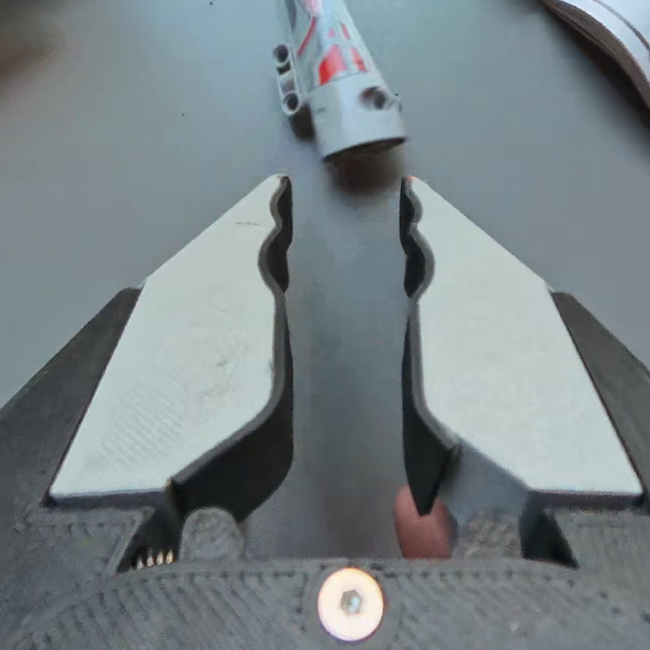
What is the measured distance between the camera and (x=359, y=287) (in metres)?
0.161

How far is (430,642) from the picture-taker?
0.052 metres

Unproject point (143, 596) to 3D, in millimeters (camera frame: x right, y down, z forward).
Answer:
(-16, 24, 56)

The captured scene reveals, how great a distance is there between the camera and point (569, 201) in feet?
0.509

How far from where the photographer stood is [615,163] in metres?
0.154

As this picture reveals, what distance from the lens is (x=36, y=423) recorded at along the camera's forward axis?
7.6cm

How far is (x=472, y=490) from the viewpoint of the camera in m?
0.072

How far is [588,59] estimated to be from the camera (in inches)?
6.04

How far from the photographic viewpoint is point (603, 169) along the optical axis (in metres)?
0.154

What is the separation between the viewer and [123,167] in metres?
0.166
